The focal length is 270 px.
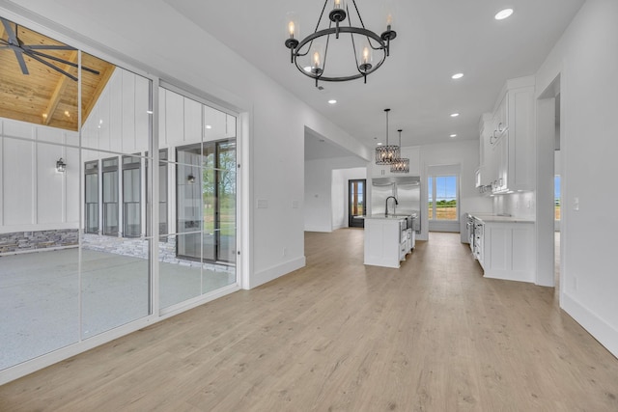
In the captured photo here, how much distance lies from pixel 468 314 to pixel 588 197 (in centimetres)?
156

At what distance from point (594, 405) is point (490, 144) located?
5072 mm

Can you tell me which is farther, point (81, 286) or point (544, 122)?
point (544, 122)

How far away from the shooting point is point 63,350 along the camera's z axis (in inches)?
78.1

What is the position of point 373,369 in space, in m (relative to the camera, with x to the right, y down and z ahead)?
(0.45, 1.14, 1.89)

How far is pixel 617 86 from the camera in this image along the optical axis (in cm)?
209

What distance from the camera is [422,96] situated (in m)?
4.75

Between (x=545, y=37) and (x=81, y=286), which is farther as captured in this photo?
(x=545, y=37)

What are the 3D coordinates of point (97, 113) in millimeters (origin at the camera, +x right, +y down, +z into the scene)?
(-1736, -759, 2219)

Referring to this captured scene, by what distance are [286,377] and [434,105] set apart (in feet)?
17.3

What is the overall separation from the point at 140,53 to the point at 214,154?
127cm

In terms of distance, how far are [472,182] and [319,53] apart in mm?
7590

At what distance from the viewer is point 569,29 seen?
2838mm

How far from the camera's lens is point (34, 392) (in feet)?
5.40

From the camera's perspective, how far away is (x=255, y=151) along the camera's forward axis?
379cm

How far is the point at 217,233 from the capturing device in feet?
11.3

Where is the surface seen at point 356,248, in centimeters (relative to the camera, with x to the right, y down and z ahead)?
(123, 110, 700)

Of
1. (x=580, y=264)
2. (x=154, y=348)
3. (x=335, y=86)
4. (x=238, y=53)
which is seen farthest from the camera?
(x=335, y=86)

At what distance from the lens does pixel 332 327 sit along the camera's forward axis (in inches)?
99.9

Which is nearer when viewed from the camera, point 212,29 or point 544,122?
point 212,29

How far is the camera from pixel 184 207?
9.89ft

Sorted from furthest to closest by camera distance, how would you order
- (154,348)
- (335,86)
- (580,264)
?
(335,86) → (580,264) → (154,348)

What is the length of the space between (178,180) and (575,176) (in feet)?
13.5
